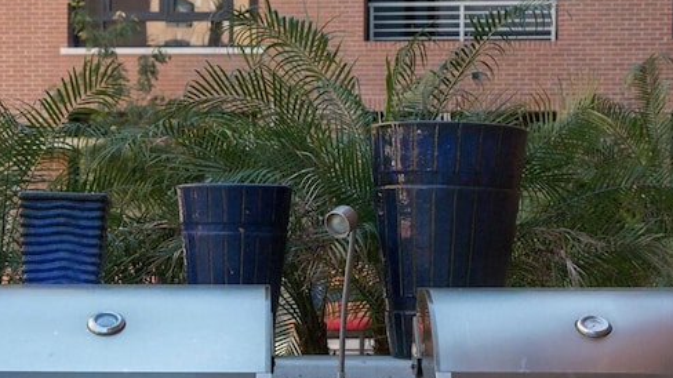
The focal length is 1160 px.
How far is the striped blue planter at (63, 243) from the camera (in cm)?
316.0
